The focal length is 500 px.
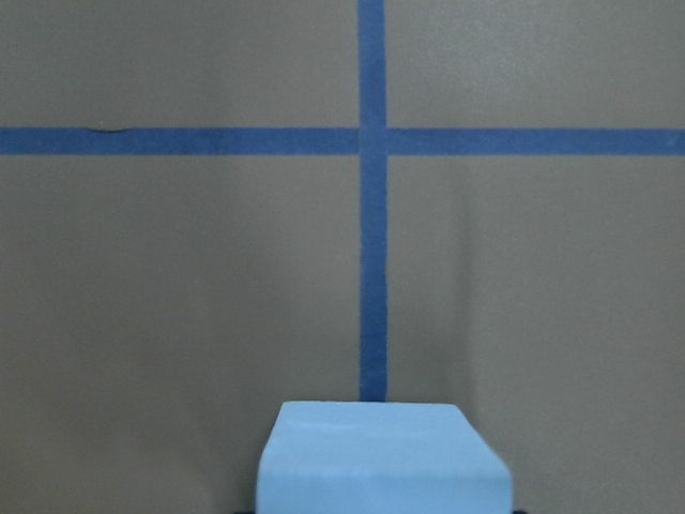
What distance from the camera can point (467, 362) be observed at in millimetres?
177

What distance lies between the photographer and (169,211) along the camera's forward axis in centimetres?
17.8

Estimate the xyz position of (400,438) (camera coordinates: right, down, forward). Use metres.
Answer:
(0.016, 0.049, 0.135)

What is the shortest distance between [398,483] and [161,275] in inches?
4.35

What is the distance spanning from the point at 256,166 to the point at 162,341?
2.79 inches

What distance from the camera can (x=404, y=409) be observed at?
0.535 feet

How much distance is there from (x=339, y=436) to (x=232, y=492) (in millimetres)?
65

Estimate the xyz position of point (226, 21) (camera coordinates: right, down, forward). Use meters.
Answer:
(-0.042, -0.086, 0.181)

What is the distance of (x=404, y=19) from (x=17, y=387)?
191 millimetres

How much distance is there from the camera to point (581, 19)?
0.182 metres

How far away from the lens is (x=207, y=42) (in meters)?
0.180

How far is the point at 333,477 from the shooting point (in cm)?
11.3

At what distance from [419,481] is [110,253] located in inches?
5.12

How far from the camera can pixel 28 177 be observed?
0.178 m

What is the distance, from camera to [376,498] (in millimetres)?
112

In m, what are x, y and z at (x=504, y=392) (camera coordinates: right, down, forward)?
(0.058, 0.048, 0.177)

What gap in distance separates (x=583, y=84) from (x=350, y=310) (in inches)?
4.67

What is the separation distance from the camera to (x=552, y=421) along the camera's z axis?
177 mm
